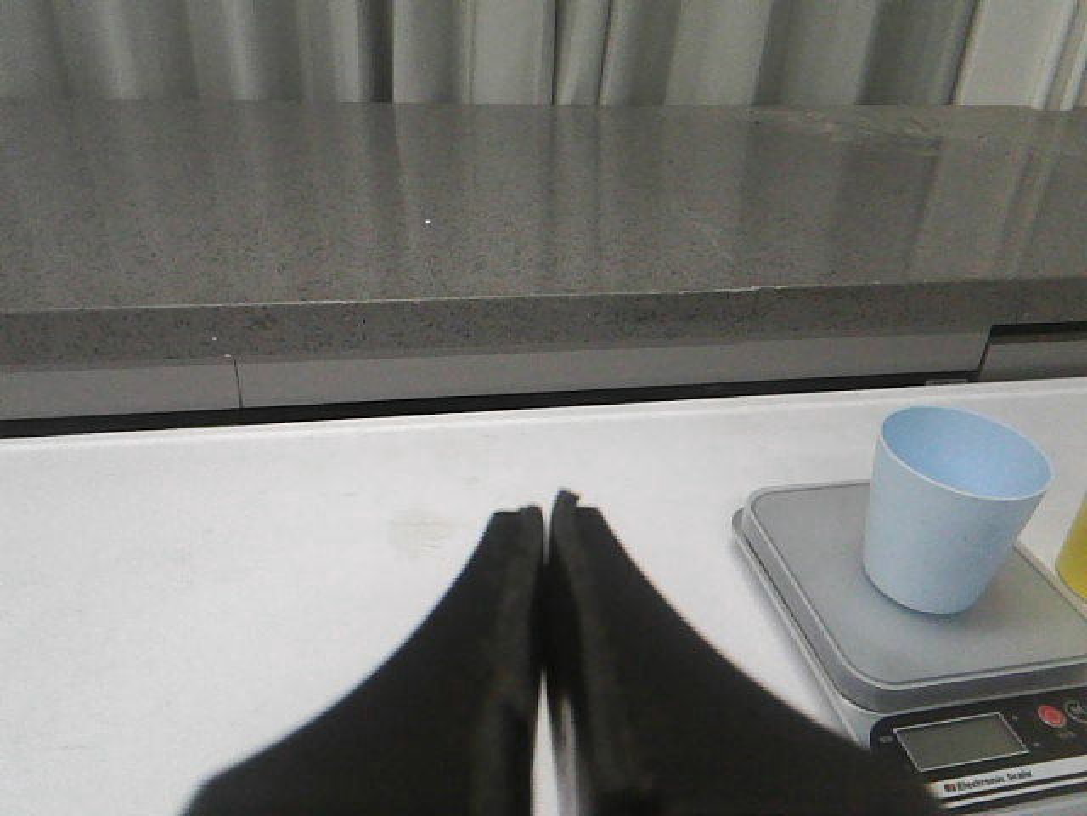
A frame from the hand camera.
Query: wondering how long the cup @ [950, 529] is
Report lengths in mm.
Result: around 101 millimeters
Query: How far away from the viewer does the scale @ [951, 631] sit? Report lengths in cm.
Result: around 40.7 centimeters
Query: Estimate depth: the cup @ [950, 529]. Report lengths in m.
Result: around 0.383 meters
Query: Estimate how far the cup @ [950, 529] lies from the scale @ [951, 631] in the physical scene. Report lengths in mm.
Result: around 60 millimeters
